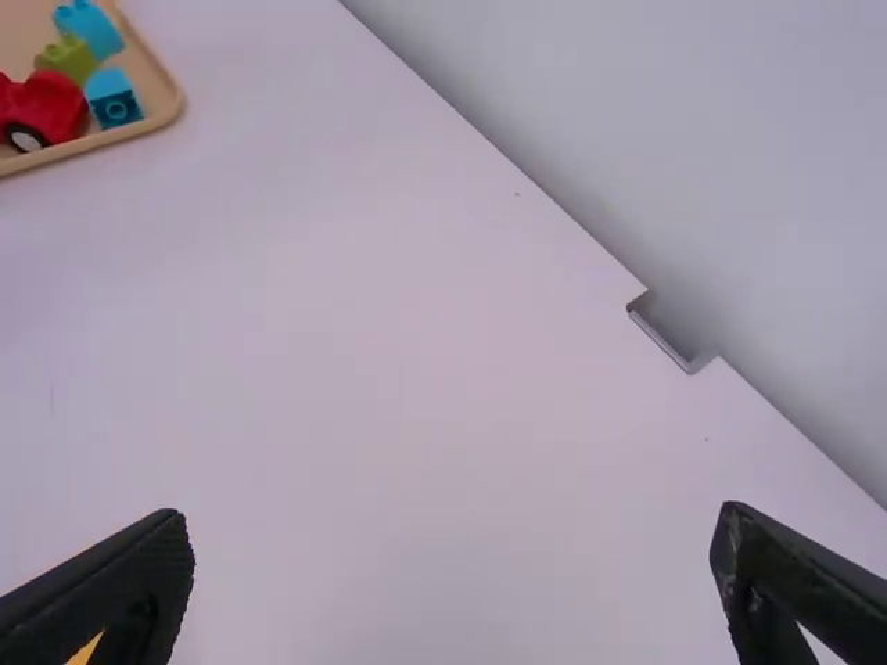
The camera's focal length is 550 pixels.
Must the end effector translate rightward to align with the blue block at pixel (112, 101)? (yes/no)
Answer: No
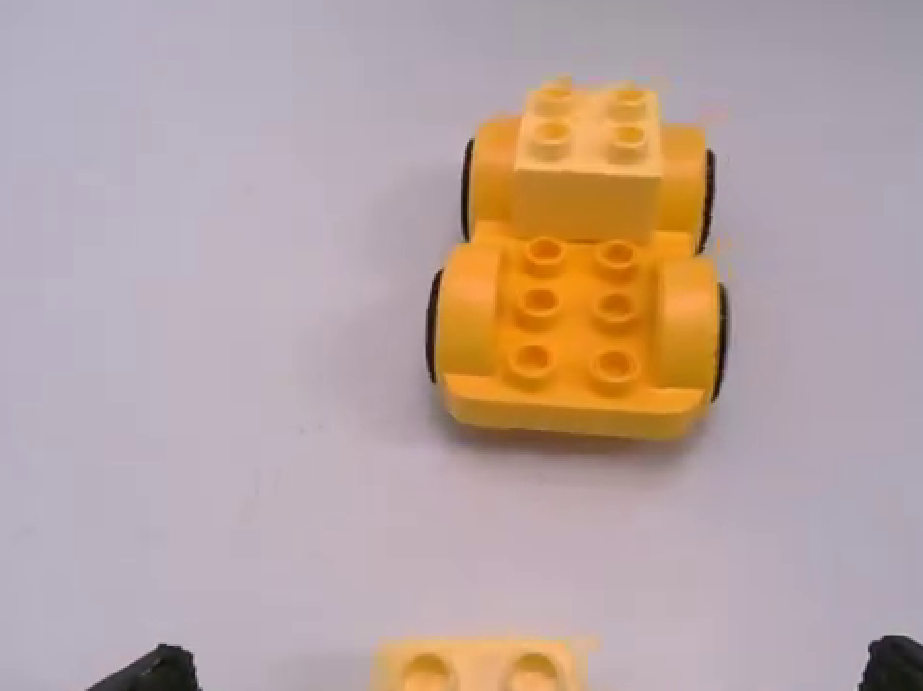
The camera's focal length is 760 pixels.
Must the end effector translate rightward to align with the pale yellow block at pixel (585, 185)? (yes/no)
Answer: Yes
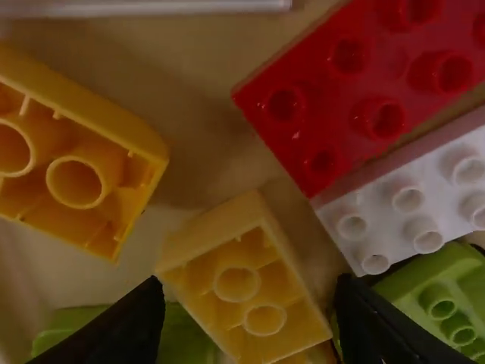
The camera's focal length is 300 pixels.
Must the end effector translate rightward to align with the white block at pixel (409, 198)? (yes/no)
Answer: Yes
